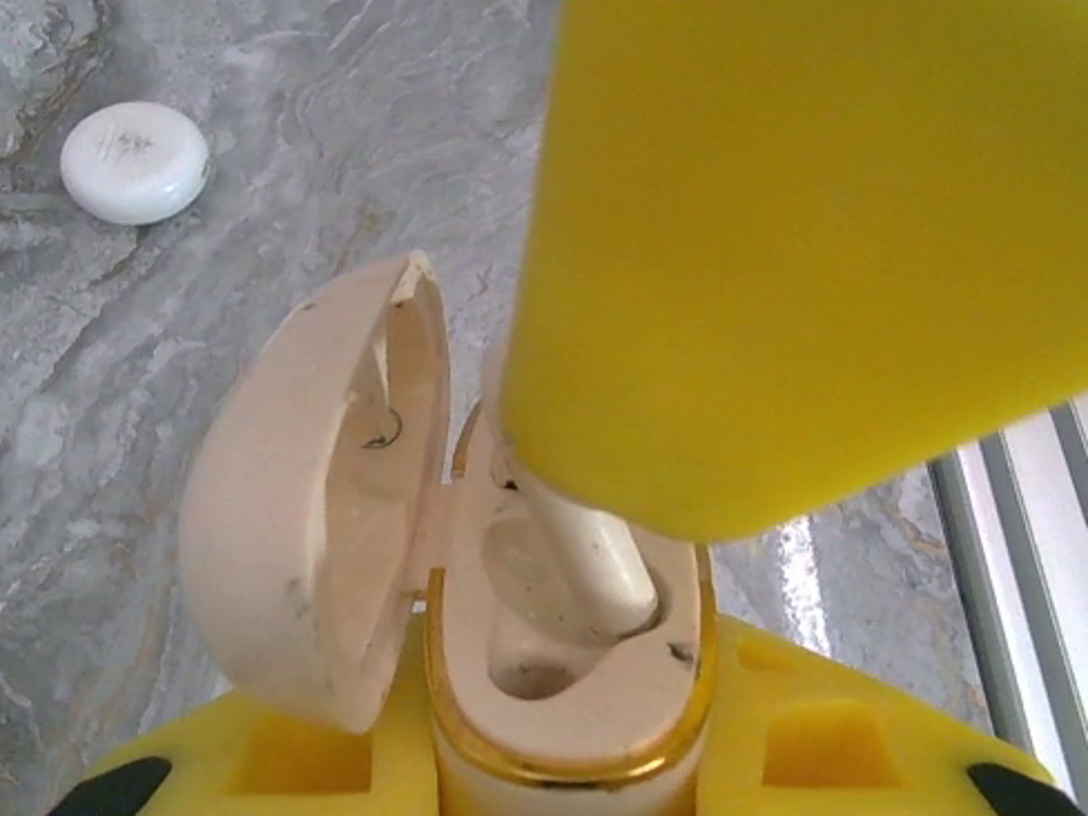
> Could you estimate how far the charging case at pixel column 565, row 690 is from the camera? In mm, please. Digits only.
65
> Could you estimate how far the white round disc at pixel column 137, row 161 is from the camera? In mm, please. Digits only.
302
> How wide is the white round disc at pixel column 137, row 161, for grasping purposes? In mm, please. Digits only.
49
